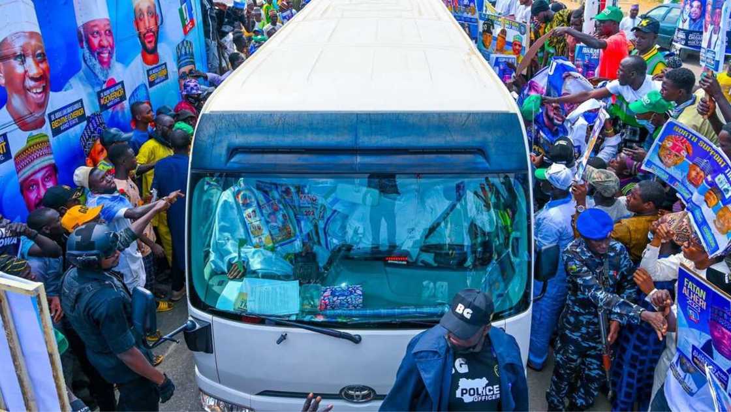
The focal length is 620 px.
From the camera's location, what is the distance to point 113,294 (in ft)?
11.6

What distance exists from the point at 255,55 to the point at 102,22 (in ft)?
11.7

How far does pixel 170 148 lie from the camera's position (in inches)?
276

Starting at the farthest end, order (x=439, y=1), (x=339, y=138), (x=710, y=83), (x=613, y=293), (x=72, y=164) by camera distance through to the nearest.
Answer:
(x=439, y=1), (x=72, y=164), (x=710, y=83), (x=613, y=293), (x=339, y=138)

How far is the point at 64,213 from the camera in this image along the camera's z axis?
5.15 metres

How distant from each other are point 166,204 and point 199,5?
7.78 metres

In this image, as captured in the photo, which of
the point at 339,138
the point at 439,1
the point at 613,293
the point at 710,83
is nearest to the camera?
the point at 339,138

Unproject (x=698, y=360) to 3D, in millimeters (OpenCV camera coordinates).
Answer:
(1829, 851, 3387)

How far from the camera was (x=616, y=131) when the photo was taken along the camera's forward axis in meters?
7.05

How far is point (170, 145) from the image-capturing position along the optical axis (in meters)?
6.73

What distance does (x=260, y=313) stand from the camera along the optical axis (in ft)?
11.7

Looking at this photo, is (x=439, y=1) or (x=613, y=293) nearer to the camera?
(x=613, y=293)

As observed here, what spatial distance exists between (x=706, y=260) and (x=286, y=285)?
266 cm

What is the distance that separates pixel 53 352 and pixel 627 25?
1368 centimetres

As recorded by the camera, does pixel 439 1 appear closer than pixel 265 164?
No

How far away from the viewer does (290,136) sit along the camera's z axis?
356cm

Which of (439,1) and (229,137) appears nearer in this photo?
(229,137)

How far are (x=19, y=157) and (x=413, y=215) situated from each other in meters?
4.28

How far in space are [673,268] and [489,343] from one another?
6.22 ft

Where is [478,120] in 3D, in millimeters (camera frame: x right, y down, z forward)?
(651, -494, 3561)

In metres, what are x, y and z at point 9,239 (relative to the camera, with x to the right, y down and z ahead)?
(-2.75, 0.26, 4.75)

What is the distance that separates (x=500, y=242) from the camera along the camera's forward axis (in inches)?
144

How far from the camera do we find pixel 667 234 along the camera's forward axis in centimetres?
427
